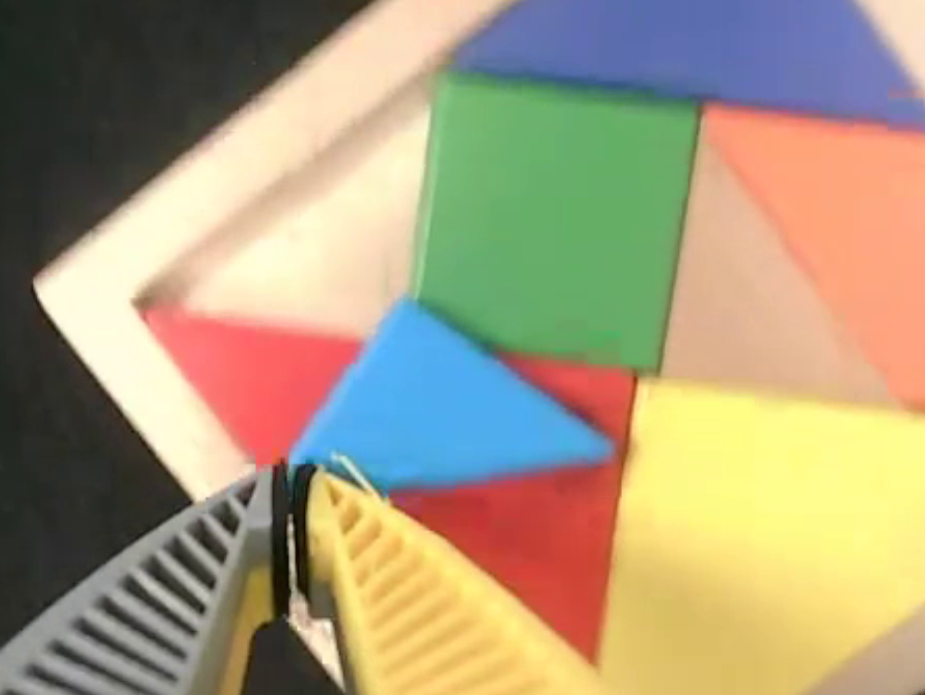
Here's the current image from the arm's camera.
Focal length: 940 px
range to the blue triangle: 12.8 centimeters
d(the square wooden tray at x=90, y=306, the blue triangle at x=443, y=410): 5.2 centimeters
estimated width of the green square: 3.6 centimeters
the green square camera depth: 13.1 centimeters
